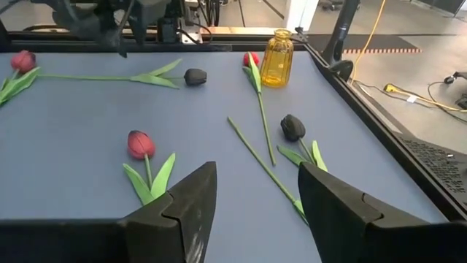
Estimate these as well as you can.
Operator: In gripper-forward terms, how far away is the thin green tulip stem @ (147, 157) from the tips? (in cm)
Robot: That'd be 20.7cm.
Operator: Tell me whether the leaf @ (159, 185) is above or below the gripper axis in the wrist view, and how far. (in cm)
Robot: Go 11.5cm down.
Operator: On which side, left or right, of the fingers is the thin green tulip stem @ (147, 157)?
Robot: Confirmed: left.
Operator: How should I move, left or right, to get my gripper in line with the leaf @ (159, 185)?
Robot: Left, as far as I can tell.
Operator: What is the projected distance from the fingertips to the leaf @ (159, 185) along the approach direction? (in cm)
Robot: It's 16.6cm.
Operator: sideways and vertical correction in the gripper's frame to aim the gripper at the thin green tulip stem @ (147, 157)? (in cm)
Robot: Go 13.9cm left and 9.5cm down.
